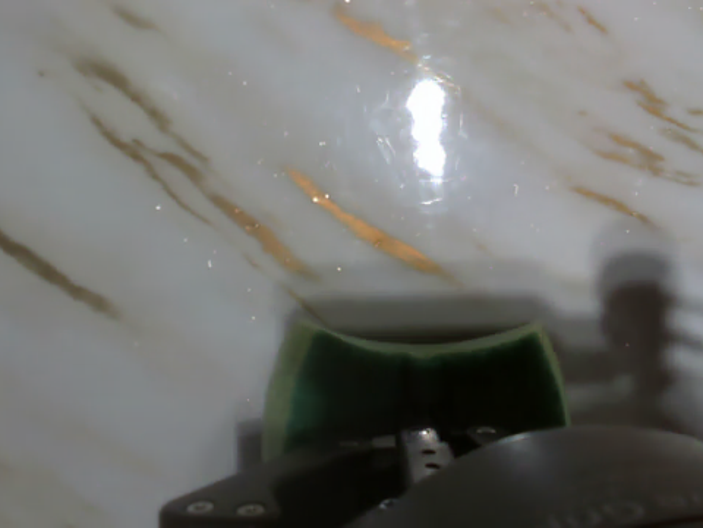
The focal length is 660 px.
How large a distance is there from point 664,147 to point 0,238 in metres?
0.246

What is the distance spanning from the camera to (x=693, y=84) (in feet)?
0.783

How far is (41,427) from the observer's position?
253mm

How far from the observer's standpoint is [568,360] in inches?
9.69

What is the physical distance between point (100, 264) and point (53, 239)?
0.067ft

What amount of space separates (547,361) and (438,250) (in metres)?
0.054

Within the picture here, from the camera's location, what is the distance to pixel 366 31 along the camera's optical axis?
240mm

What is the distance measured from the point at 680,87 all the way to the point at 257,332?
17.4cm

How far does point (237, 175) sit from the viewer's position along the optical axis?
0.245 meters

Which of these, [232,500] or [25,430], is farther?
[25,430]

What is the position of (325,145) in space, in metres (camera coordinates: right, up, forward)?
(-0.009, 0.043, 0.243)

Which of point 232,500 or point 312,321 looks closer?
point 232,500

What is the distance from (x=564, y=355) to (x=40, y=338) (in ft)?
0.648

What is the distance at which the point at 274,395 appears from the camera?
0.231 metres

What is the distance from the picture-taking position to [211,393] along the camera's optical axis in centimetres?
25.0

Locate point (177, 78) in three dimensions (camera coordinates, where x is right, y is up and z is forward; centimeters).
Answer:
(-6.4, 6.9, 24.3)

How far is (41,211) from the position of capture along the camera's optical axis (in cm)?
24.7

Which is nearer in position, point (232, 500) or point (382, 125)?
point (232, 500)

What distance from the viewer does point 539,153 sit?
0.242 meters

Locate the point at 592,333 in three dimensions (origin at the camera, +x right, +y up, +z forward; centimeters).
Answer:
(8.7, -2.5, 24.6)

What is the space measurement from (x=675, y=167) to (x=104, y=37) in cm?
21.1
